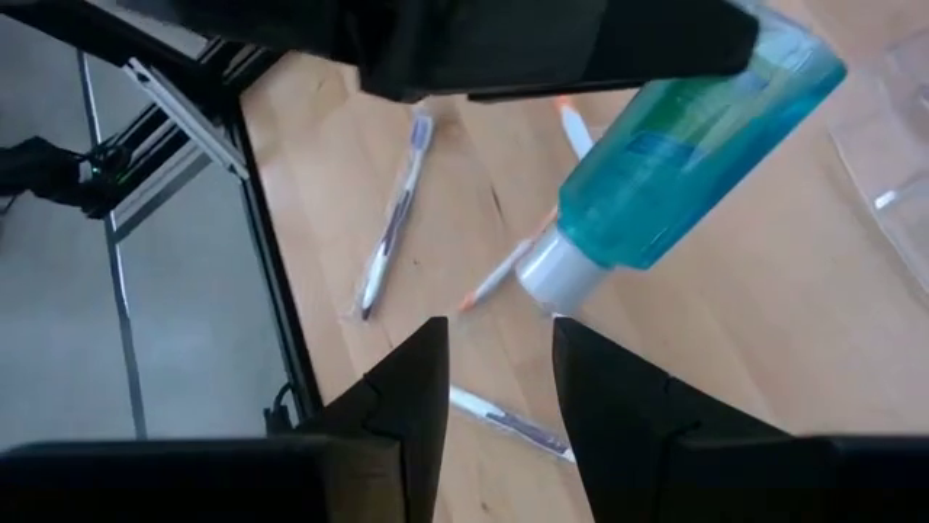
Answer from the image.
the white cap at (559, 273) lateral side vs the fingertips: Right
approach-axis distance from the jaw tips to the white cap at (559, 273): 1 in
